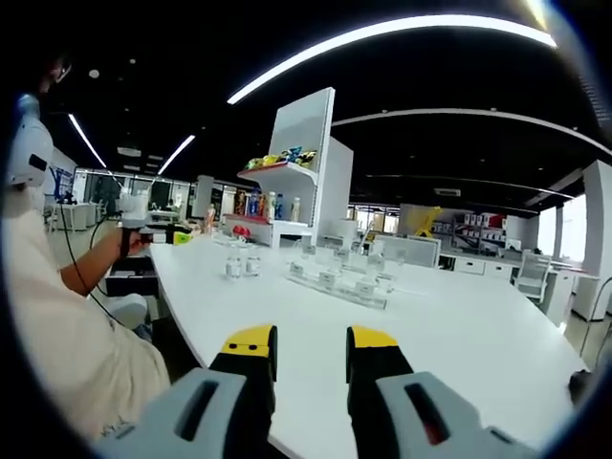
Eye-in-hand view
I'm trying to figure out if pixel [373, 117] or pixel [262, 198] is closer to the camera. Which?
Pixel [262, 198].
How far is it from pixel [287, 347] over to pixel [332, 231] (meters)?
3.10 m.
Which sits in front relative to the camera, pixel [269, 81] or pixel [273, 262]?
Pixel [273, 262].
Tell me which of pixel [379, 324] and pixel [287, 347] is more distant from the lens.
Pixel [379, 324].
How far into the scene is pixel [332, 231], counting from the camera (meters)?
3.34 m.
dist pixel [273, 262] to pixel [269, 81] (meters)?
2.26 m.
